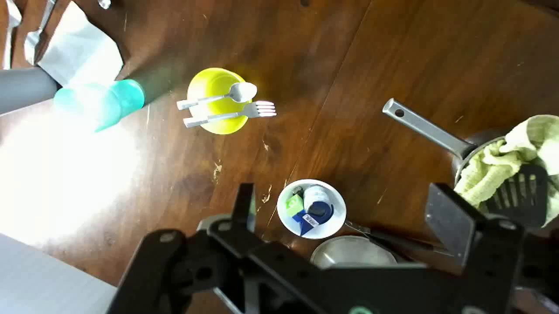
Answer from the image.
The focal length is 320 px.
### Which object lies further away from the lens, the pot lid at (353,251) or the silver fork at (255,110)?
the pot lid

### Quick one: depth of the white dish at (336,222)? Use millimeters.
636 mm

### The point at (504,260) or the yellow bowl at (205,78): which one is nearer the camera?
the point at (504,260)

